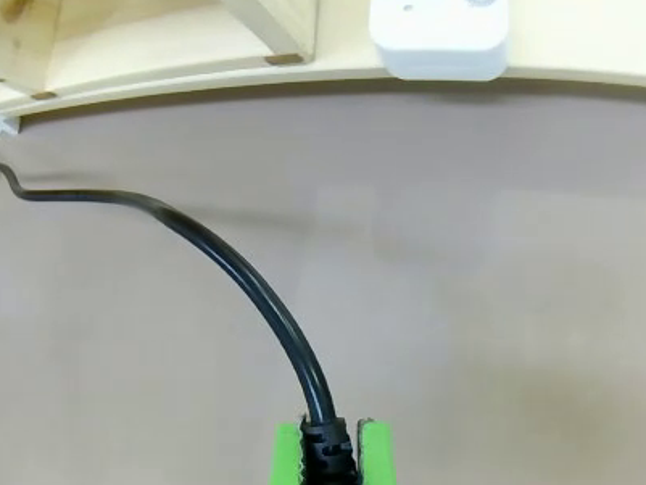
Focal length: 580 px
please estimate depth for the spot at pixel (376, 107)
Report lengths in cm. Around 37.0 cm
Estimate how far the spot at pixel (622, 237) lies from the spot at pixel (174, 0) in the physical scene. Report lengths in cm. Around 31.3 cm
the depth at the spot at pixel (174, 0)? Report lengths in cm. Around 34.7 cm
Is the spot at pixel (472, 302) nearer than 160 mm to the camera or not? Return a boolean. False
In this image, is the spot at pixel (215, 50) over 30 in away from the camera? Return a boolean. False
